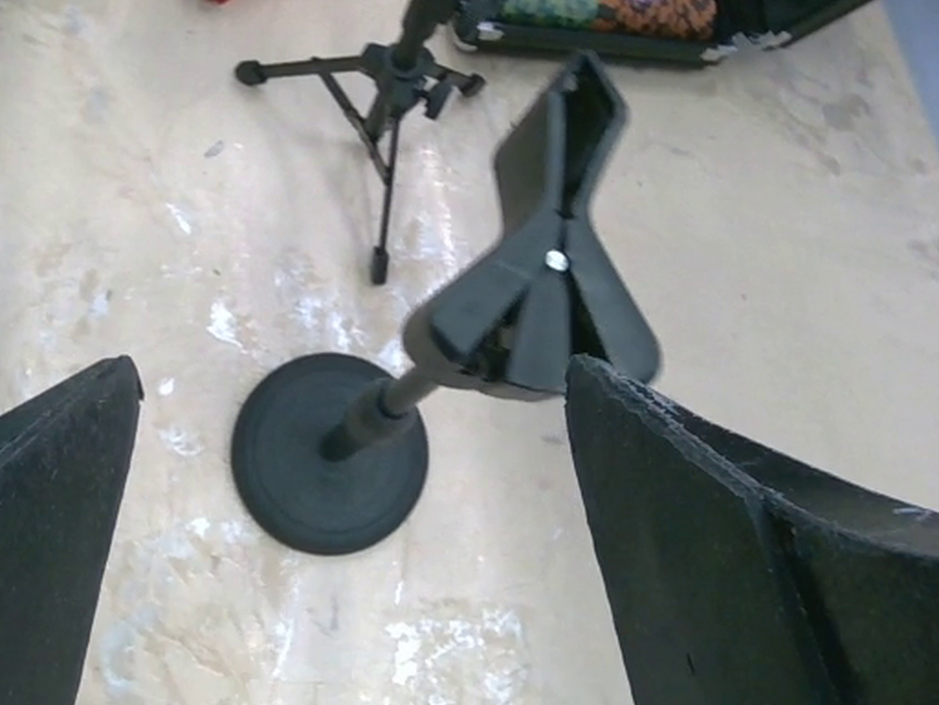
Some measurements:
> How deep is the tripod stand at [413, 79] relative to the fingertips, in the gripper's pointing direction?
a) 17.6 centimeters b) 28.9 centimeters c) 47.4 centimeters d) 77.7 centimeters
b) 28.9 centimeters
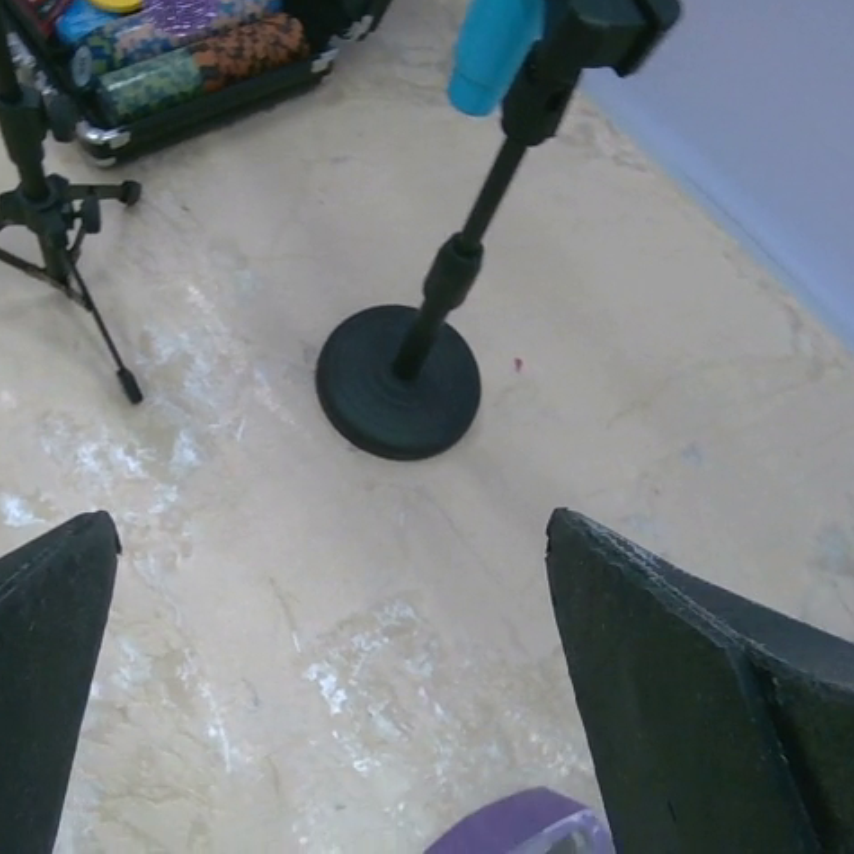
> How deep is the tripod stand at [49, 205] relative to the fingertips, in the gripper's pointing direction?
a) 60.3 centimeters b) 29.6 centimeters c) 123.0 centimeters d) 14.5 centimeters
b) 29.6 centimeters
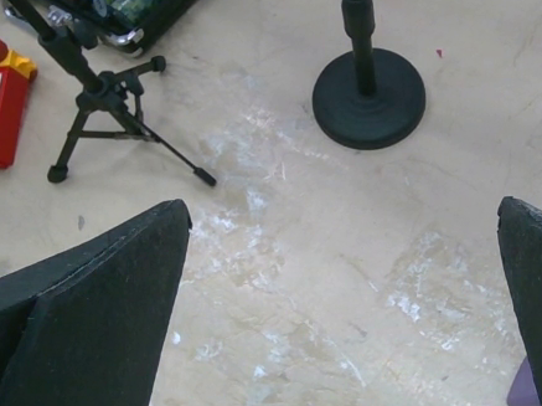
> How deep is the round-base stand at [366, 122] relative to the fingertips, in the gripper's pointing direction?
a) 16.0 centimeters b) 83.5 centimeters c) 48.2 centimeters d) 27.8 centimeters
d) 27.8 centimeters
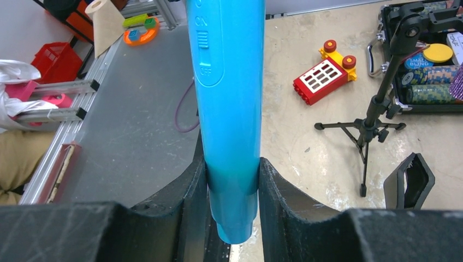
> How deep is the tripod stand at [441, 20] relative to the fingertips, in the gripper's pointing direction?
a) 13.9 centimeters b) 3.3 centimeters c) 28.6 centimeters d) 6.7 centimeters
a) 13.9 centimeters
